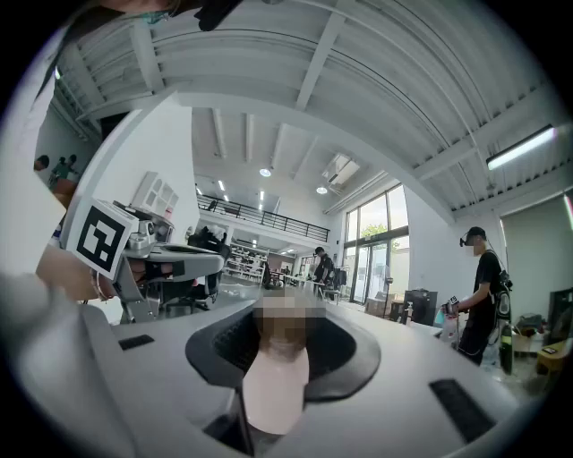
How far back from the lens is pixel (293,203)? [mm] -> I'd estimate 7606 millimetres.
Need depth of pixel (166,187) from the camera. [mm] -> Close to 2076 millimetres.
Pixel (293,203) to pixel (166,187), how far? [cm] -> Roughly 620.3 centimetres in a straight line.
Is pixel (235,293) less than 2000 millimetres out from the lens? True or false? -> false
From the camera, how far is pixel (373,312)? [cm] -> About 306.4 centimetres.
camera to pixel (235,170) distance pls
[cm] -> Its depth is about 693.0 centimetres.
